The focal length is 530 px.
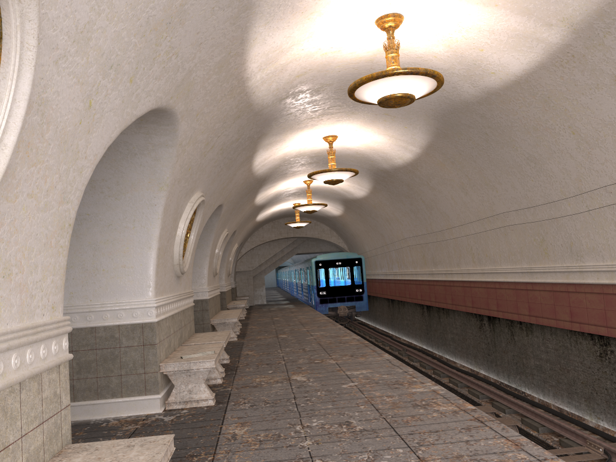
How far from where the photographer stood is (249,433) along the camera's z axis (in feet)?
15.6

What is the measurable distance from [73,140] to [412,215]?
11441mm

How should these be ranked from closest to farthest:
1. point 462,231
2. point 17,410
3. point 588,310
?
point 17,410 → point 588,310 → point 462,231

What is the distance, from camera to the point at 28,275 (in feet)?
8.77

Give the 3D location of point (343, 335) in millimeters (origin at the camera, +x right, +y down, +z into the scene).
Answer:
(755, 2238, 11439)

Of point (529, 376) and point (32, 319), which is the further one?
point (529, 376)

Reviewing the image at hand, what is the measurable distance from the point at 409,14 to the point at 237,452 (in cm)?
455

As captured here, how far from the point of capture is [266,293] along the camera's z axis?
41218 mm

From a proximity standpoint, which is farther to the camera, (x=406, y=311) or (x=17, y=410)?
(x=406, y=311)

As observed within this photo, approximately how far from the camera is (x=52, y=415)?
2.89 m

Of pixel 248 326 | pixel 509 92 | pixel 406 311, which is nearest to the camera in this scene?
pixel 509 92

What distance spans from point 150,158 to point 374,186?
9.45 metres

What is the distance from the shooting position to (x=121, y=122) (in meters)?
3.61

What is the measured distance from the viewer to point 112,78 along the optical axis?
10.4 ft

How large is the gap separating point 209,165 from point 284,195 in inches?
401

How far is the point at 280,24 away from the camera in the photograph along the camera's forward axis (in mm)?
4968

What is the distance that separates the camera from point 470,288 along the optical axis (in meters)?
11.3

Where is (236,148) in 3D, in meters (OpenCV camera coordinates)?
(-1.07, -1.23, 7.96)

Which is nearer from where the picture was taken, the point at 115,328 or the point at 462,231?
the point at 115,328

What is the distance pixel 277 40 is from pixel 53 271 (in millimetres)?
3302

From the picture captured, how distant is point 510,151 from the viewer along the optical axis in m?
7.90

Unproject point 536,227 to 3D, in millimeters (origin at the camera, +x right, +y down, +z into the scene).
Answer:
(3562, -61, 8325)

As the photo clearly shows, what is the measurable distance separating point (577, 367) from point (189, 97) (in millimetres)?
6663
